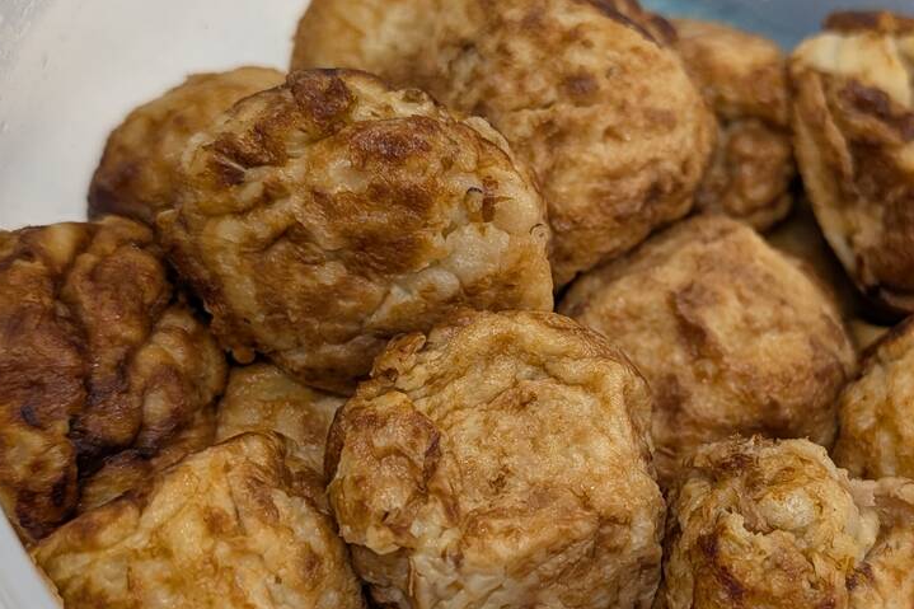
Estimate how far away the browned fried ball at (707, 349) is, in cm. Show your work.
Edge pixels: (690, 217), (824, 446)
Actual span ≈ 3.1 cm
Span in the image = sqrt((824 - 690)^2 + (446 - 217)^2) = 265 px
Focal length ≈ 1410 px
Distance from the camera = focal length * actual span / span in the image = 1410 * 3.1 / 265 = 16.5 cm
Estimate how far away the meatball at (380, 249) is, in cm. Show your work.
Edge pixels: (160, 232), (549, 232)
Actual span ≈ 4.1 cm
Span in the image = 549 - 160 = 389 px
Distance from the camera = focal length * actual span / span in the image = 1410 * 4.1 / 389 = 14.9 cm
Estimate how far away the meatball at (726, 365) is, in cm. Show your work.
Edge pixels: (692, 216), (825, 445)
Actual span ≈ 3.1 cm
Span in the image = sqrt((825 - 692)^2 + (445 - 216)^2) = 265 px
Distance from the camera = focal length * actual span / span in the image = 1410 * 3.1 / 265 = 16.5 cm
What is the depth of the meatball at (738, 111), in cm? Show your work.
Edge pixels: (726, 26), (759, 231)
Actual span ≈ 2.6 cm
Span in the image = sqrt((759 - 726)^2 + (231 - 26)^2) = 208 px
Distance from the camera = focal length * actual span / span in the image = 1410 * 2.6 / 208 = 17.6 cm
